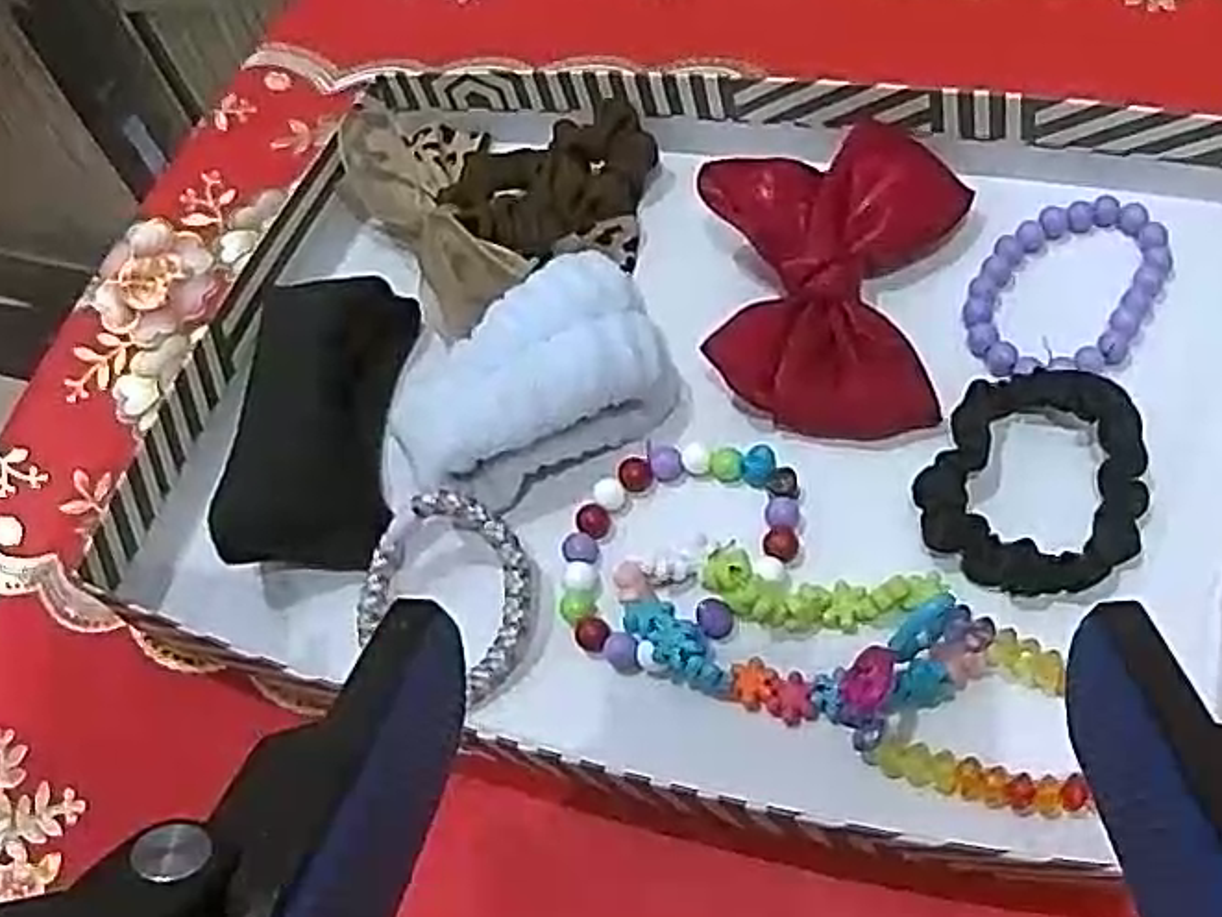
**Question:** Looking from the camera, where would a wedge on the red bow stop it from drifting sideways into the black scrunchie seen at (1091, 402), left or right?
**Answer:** Right.

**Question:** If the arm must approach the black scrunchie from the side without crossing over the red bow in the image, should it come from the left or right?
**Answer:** Right.

